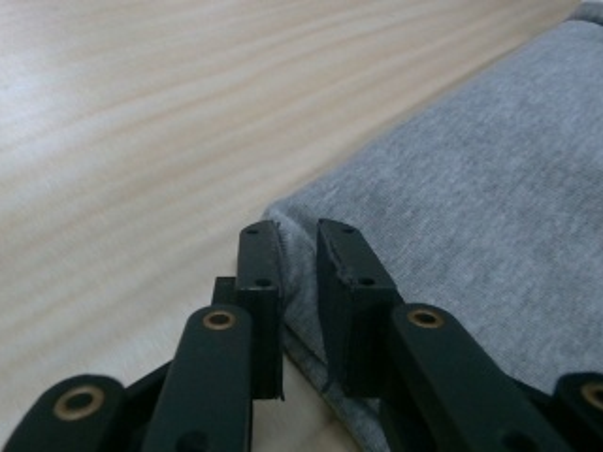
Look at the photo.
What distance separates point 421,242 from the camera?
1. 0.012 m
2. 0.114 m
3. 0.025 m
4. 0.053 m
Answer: 2
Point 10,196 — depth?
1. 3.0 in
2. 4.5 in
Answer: 2
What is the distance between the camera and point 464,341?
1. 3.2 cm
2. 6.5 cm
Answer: 2
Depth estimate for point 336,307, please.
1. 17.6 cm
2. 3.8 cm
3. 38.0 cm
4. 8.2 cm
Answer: 4
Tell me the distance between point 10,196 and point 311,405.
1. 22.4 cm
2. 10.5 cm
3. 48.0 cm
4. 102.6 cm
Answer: 2
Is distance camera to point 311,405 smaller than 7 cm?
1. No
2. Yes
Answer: 1
